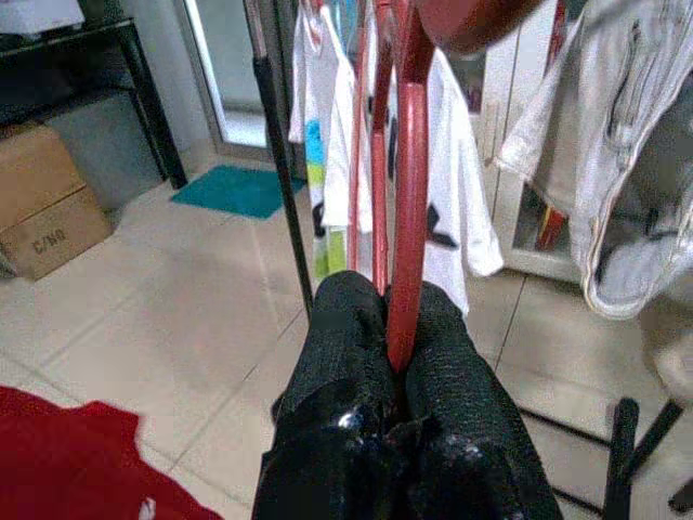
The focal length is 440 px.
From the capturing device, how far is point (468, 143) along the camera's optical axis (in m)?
0.49

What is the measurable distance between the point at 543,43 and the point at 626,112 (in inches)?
22.61

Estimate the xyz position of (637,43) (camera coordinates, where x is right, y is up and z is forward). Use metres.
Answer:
(0.328, 0.237, 0.490)

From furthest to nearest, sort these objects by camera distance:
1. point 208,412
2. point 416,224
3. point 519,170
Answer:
1. point 208,412
2. point 519,170
3. point 416,224

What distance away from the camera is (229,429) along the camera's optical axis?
1023mm

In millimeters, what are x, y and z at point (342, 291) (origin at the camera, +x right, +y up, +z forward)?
(-1, -7, 81)

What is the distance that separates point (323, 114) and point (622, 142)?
0.43m

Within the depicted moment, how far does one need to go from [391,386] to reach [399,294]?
0.045 ft

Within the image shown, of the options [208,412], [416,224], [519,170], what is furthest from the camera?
[208,412]

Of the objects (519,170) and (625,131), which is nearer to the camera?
(625,131)

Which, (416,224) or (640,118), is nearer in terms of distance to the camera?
(416,224)

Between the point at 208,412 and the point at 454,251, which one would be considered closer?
the point at 454,251

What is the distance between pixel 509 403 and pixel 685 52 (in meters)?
0.51

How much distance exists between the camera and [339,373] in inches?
2.45

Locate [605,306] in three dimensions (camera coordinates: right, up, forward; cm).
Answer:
(29.2, -5.8, 48.9)

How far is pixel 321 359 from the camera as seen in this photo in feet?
0.21

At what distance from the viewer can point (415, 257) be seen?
64mm

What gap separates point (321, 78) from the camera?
677 millimetres

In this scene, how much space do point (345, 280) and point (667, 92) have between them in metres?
0.50

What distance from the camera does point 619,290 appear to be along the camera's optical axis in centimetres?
48.0

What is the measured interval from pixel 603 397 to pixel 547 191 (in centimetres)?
58.0

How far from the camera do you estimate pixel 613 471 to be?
2.811 ft

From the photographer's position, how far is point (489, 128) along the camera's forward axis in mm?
1114
